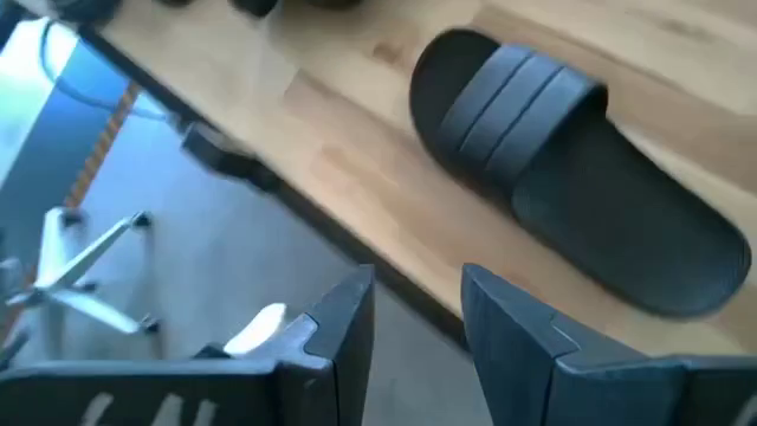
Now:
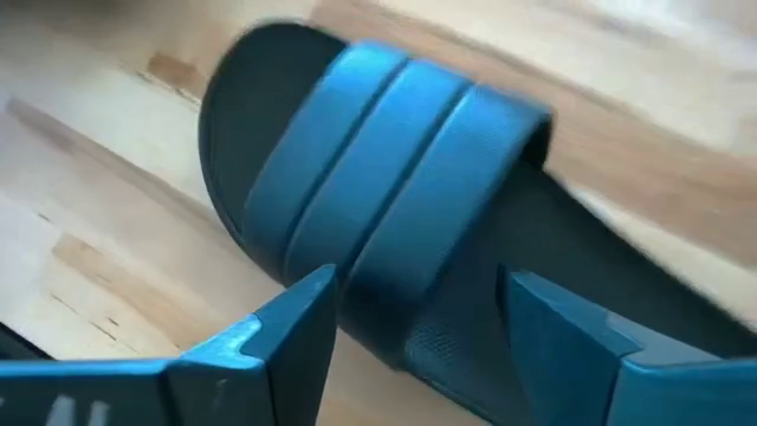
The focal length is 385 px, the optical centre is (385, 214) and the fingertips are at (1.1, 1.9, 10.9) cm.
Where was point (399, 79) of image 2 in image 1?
[523, 67]
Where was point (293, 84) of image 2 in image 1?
[466, 67]
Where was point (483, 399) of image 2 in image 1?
[554, 234]
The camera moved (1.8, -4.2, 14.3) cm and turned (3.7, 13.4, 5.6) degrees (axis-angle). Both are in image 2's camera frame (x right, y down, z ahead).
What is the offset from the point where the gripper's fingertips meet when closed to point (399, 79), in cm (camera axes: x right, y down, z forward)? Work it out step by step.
In image 1: (523, 67)
Lens distortion: small, but there's too little parallax to triangulate reliably
Depth by eye ≈ 12.1 cm
Right of the camera = (x - centre x) * depth / focal length = (399 - 385) * 12.1 / 385 = 0.4 cm
Down from the camera = (y - centre y) * depth / focal length = (79 - 214) * 12.1 / 385 = -4.2 cm
From the fingertips = (right, down, depth) - fingertips = (0.4, -4.2, 12.1) - (1.1, 1.9, 10.9) = (-0.7, -6.1, 1.2) cm
Would closing now pinch that exact spot? no
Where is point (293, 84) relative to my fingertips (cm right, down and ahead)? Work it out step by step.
In image 1: (466, 67)
Lens distortion: small
With the camera's turn undone = (466, 67) rotated by (-3.7, -13.4, -5.6) degrees = (361, 95)
Parallax in x = 361 - 293 = 68 px
Pixels from centre = 361 - 385 = -24 px
Depth = (focal length * move right - pixels from centre * move ahead) / parallax = (385 * 1.8 - (-24) * 14.3) / 68 = (693 - (-343.2)) / 68 = 1036.2 / 68 = 15.2 cm
Right of the camera = (x - centre x) * depth / focal length = (293 - 385) * 15.2 / 385 = -3.6 cm
Down from the camera = (y - centre y) * depth / focal length = (84 - 214) * 15.2 / 385 = -5.1 cm
From the fingertips = (right, down, depth) - fingertips = (-3.6, -5.1, 15.2) - (1.1, 1.9, 10.9) = (-4.7, -7.0, 4.3) cm
Would closing now pinch that exact spot? no
